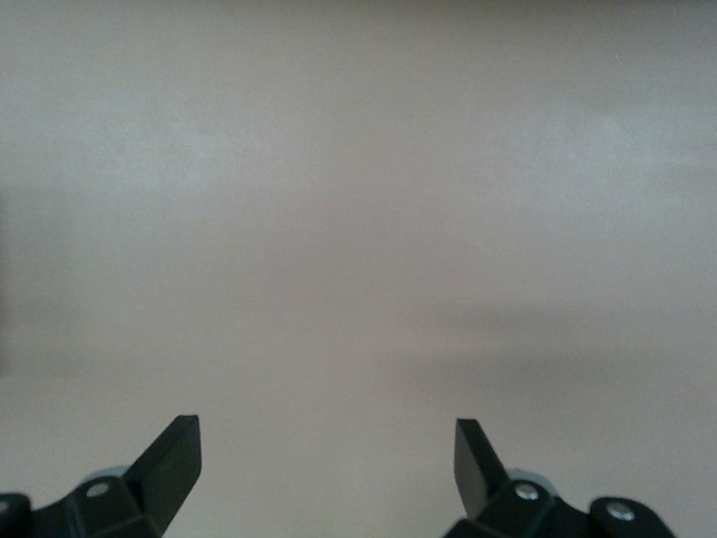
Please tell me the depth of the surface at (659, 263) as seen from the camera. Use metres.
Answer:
0.599
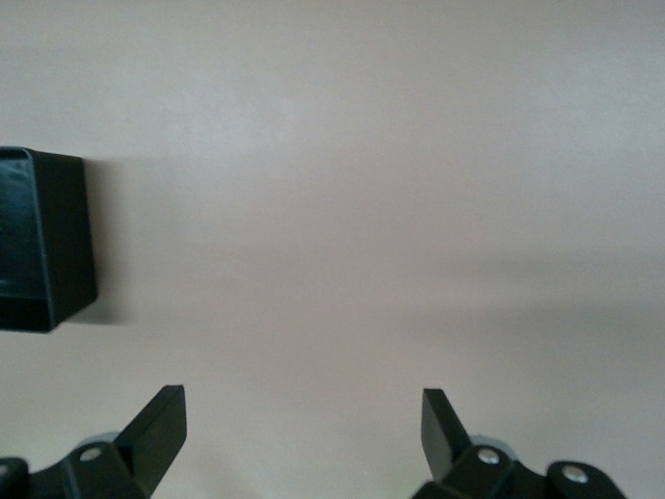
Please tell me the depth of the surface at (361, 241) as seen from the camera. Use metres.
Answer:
0.571
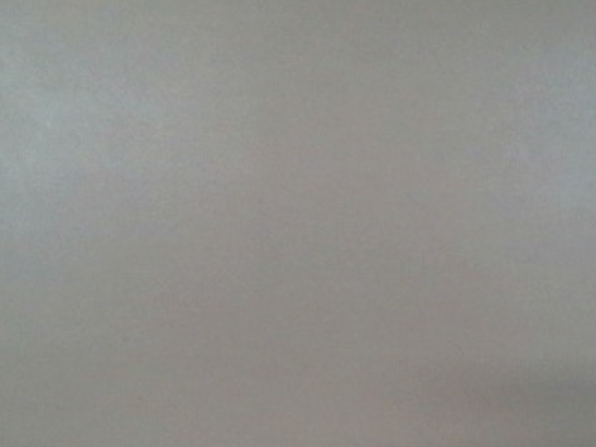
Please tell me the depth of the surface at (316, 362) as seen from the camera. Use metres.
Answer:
0.584
